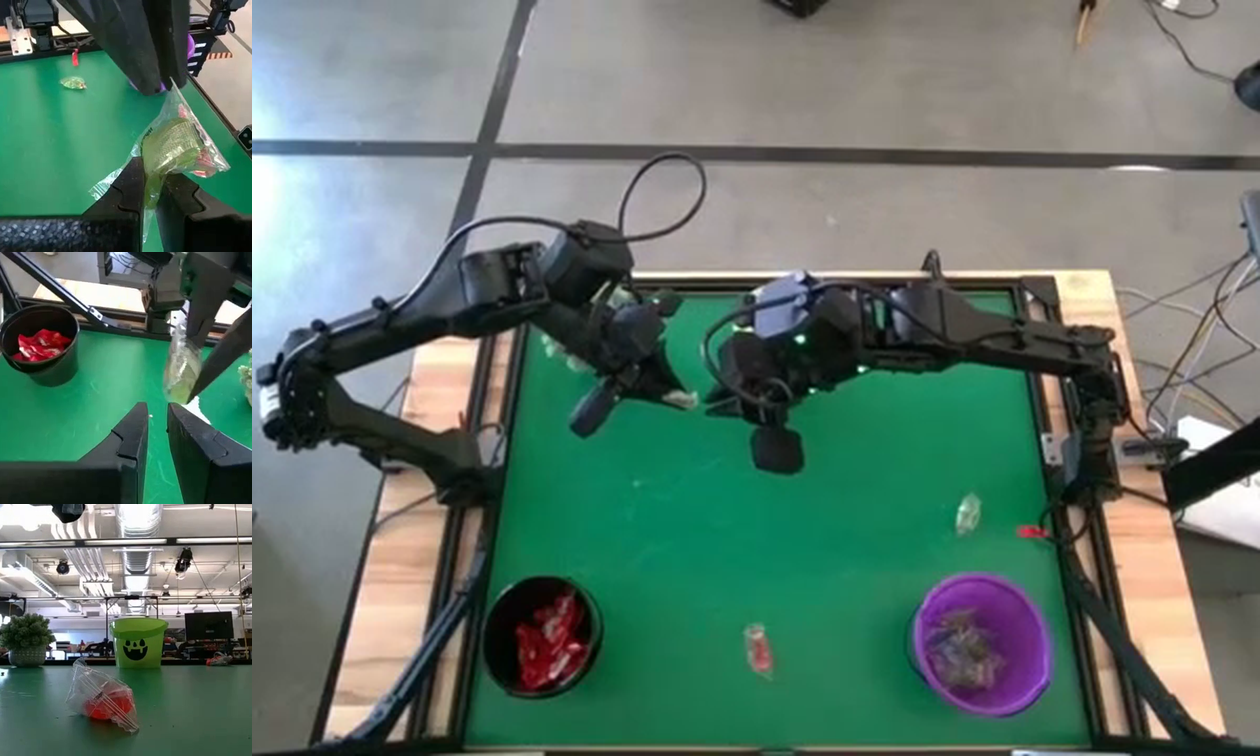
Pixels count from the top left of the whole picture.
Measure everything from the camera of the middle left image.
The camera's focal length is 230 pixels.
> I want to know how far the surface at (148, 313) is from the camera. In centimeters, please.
Estimated at 51.9 cm.
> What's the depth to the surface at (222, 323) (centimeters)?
It's roughly 58.1 cm from the lens.
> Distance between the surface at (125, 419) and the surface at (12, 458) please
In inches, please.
The distance is about 16.4 in.
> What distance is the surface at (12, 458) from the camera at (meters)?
Close to 0.424 m.
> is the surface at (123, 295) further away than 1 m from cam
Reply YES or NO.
NO
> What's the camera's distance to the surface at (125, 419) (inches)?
Its depth is about 3.3 in.
